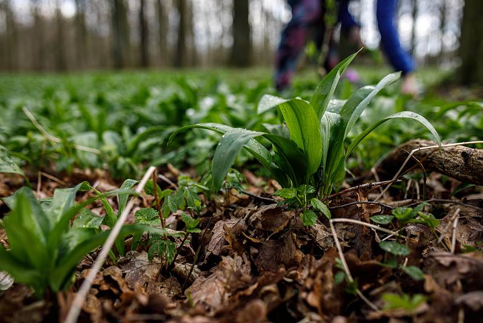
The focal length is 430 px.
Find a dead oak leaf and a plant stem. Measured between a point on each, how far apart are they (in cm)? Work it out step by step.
Dead oak leaf: pixel (220, 231), depth ~ 44.8 cm
Plant stem: pixel (158, 203), depth ~ 39.5 cm
Difference in the image plane ~ 6.5 cm
Depth difference = 44.8 - 39.5 = 5.3 cm
Distance = sqrt(difference in the image plane**2 + depth difference**2) = sqrt(6.5**2 + 5.3**2) = 8.4 cm
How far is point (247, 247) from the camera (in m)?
0.42
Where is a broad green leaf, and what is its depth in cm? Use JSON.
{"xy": [247, 146], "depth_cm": 41.3}
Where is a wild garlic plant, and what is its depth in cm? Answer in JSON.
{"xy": [303, 135], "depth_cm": 42.3}
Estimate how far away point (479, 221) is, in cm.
42.5
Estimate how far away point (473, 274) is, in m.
0.33
